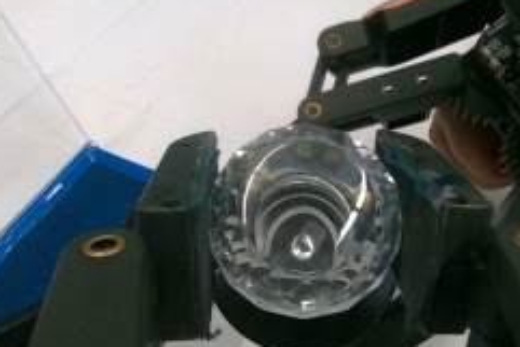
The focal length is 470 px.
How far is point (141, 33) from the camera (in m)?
0.348
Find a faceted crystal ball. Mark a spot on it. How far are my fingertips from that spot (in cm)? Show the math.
Where the fingertips would meet: pixel (293, 180), depth ≈ 10.8 cm
Faceted crystal ball: pixel (305, 225), depth ≈ 9.4 cm
Ahead = object depth - fingertip depth = 9.4 - 10.8 = -1.4 cm
Right of the fingertips ≈ 0.2 cm
Down from the fingertips ≈ 0.9 cm
Straight-line distance = √(ahead² + right² + down²) = √((-1.4)² + 0.2² + 0.9²) = 1.7 cm
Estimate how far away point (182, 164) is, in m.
0.095
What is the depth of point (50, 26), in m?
0.343
